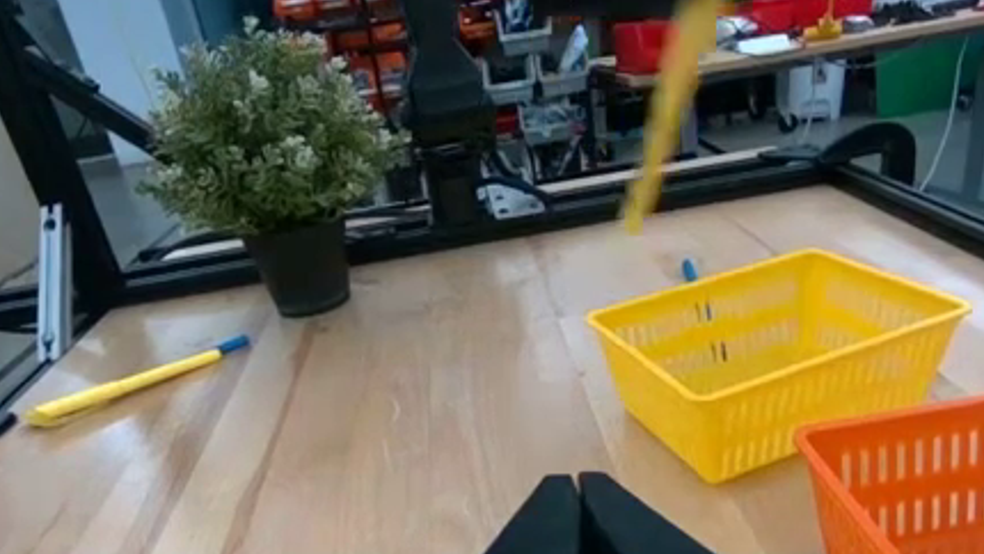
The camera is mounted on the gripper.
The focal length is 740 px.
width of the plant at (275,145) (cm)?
16.9 cm
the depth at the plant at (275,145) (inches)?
20.7 in
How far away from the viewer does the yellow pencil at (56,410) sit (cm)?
50.6 cm
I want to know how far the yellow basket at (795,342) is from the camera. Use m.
0.435 m
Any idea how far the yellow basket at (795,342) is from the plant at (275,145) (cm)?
37.6 cm
